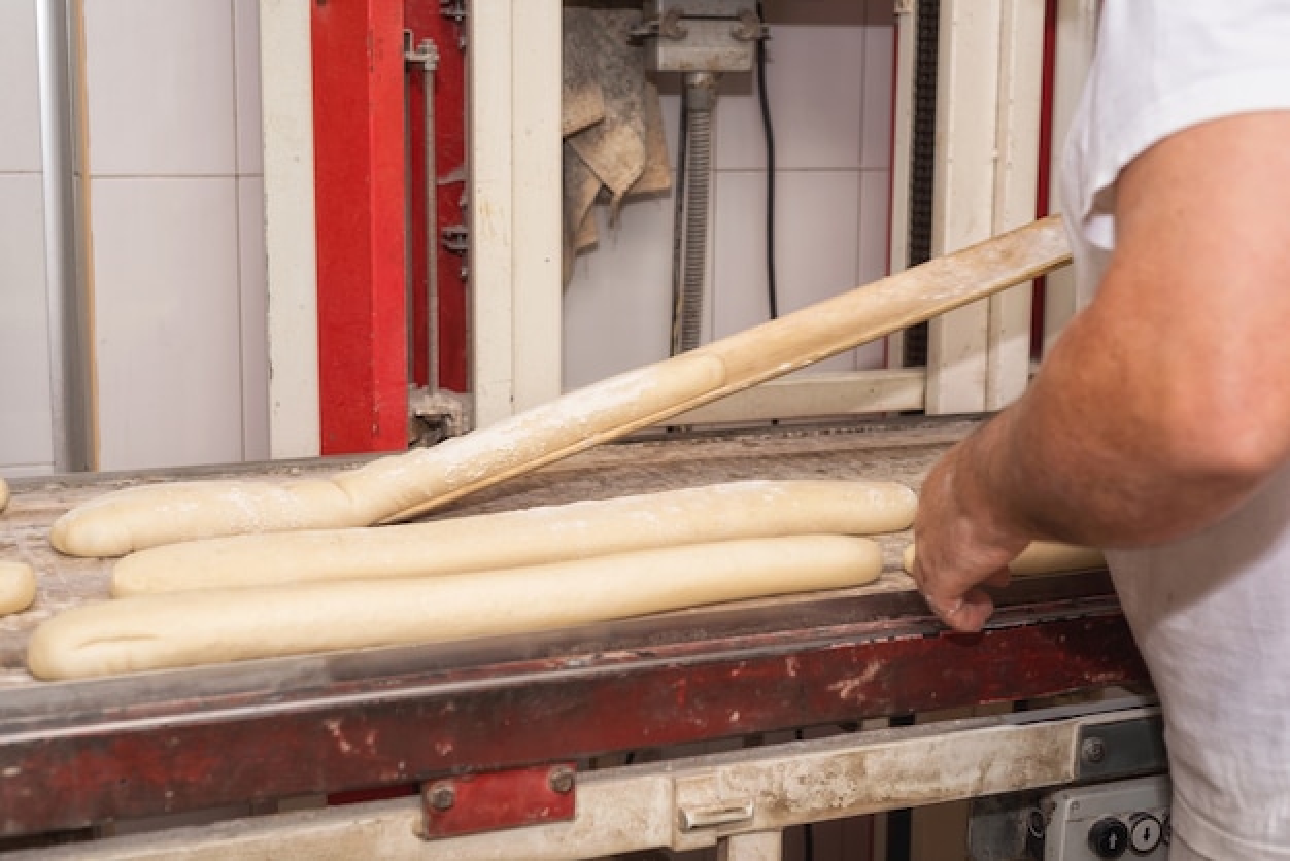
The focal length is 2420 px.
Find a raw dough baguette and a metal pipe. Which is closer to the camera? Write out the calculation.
Raw dough baguette: at (435, 604), depth ≈ 148.7 cm
Metal pipe: at (431, 217), depth ≈ 202.8 cm
Depths: 148.7 < 202.8
Closer to the camera: raw dough baguette
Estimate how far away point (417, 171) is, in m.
2.037
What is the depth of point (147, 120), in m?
2.251
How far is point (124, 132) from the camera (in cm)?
224.5
